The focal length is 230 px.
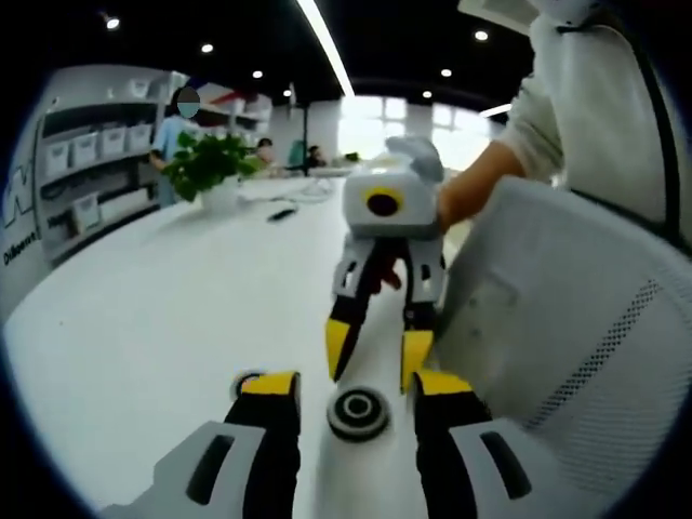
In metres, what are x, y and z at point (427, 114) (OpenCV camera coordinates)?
(1.647, -3.327, 4.045)

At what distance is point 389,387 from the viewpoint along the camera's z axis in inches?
6.76

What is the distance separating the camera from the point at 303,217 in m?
0.631

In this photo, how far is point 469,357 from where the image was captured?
0.194m

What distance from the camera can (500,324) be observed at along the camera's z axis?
17.7 centimetres

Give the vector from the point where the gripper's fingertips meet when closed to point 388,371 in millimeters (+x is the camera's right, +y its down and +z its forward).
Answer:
(29, 35, 72)

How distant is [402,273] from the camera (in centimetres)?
35.5

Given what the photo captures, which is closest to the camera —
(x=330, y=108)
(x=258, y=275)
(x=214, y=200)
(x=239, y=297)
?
(x=239, y=297)

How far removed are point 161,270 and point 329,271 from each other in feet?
1.075

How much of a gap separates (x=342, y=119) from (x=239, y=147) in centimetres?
456.6

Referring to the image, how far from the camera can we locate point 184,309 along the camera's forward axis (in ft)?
0.784

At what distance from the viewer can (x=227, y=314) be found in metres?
0.244

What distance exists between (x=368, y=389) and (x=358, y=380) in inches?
1.15

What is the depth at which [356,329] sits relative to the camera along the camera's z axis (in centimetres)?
18.3

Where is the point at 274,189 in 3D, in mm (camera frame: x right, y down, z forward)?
(-426, -414, 1152)

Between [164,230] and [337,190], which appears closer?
[164,230]

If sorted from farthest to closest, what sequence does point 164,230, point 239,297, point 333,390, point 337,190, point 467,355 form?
point 337,190 > point 164,230 > point 239,297 > point 467,355 > point 333,390

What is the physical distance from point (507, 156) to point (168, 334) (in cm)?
49.5

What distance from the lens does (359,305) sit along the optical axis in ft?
0.609

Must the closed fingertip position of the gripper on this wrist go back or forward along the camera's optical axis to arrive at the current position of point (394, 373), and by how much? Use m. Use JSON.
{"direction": "forward", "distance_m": 0.070}

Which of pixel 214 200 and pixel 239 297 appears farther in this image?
pixel 214 200

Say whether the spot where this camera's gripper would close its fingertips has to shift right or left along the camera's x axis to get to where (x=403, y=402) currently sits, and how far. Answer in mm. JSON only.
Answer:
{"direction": "right", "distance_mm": 38}

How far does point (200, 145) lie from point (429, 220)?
0.771 m

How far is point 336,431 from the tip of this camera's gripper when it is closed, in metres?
0.056

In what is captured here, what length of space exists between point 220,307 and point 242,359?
0.326ft

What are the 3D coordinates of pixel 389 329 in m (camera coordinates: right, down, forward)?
(0.040, 0.068, 0.238)

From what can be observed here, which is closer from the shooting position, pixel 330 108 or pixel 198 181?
pixel 198 181
